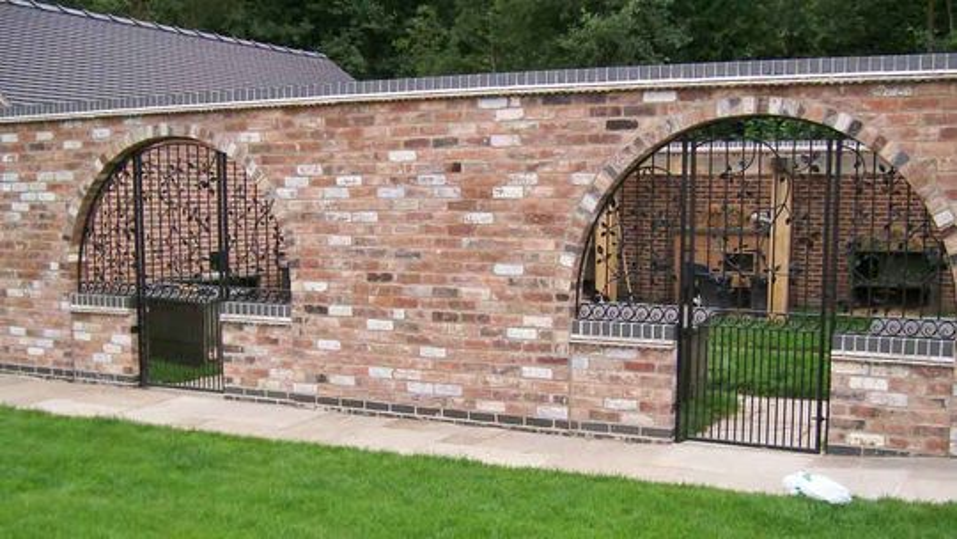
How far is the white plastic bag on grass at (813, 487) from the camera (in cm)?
555.9
